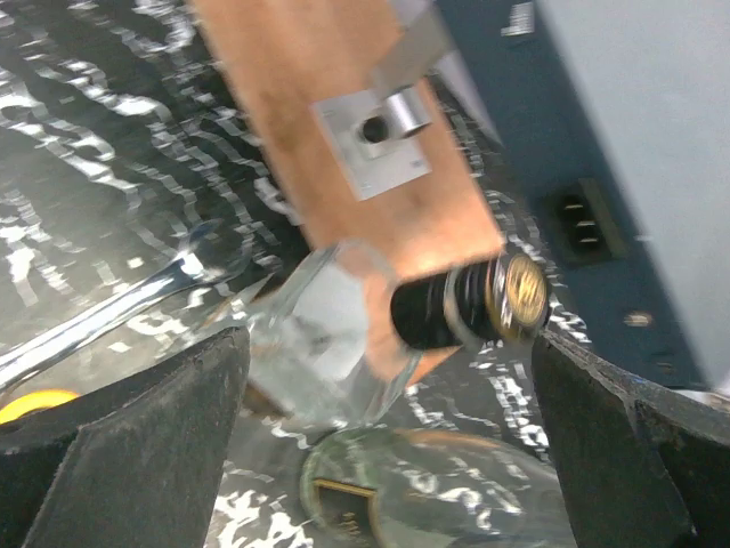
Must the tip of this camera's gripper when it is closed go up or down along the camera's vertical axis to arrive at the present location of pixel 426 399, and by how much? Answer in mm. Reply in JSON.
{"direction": "down", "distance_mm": 99}

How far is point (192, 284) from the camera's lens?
0.372 m

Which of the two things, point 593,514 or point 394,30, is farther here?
point 394,30

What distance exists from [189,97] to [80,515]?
39.0cm

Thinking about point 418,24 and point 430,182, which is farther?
point 430,182

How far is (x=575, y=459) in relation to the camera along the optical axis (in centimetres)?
11.0

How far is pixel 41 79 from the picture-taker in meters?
0.351

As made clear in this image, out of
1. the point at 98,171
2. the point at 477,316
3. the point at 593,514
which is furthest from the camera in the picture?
the point at 98,171

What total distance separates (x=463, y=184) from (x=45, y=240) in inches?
15.32

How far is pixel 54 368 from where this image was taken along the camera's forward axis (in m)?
0.313

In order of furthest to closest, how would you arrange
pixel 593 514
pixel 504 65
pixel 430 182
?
pixel 430 182 > pixel 504 65 > pixel 593 514

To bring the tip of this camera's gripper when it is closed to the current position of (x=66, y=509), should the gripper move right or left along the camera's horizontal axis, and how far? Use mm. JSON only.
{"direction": "left", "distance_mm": 49}

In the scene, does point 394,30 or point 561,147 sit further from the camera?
point 394,30

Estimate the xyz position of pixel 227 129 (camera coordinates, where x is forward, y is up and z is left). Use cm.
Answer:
(41.9, 12.0, 11.3)

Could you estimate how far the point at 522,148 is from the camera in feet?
0.583

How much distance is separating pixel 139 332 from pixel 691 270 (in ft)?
1.070

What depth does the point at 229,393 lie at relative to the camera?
0.136 m

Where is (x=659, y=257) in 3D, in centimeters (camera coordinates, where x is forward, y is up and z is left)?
(15.8, 0.6, -9.9)

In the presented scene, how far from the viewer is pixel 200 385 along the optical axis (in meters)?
0.116

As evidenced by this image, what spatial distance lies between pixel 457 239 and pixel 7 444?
0.480 meters

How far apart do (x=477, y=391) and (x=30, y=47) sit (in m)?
0.467

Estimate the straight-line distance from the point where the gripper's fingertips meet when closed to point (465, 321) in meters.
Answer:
0.024

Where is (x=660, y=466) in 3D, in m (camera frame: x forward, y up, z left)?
(0.074, -0.030, -0.047)

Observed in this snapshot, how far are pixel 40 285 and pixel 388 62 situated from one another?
301mm

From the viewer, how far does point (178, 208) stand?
0.380 metres

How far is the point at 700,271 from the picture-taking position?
6.60 inches

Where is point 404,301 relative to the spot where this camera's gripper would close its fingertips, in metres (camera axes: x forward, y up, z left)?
(0.018, 0.010, -0.006)
